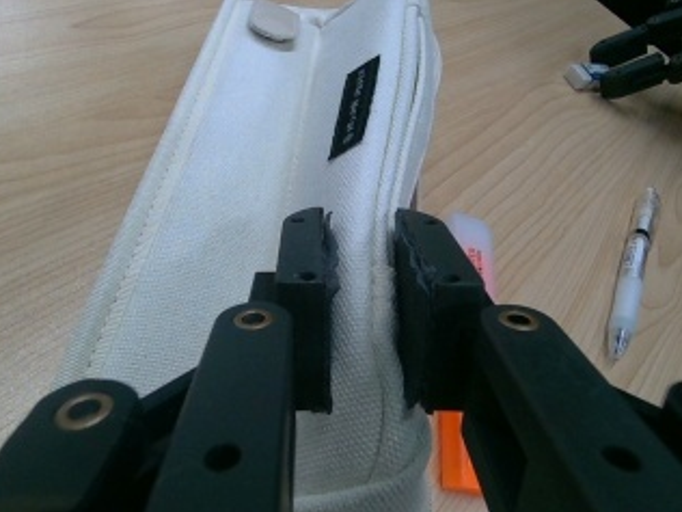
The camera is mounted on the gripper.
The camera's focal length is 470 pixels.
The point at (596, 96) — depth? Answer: ~36.6 cm
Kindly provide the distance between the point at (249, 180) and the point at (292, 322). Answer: ~13.4 cm
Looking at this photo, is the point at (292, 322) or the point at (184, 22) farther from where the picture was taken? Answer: the point at (184, 22)
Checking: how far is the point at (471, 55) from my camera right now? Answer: ~33.1 cm
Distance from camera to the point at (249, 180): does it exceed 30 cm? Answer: no
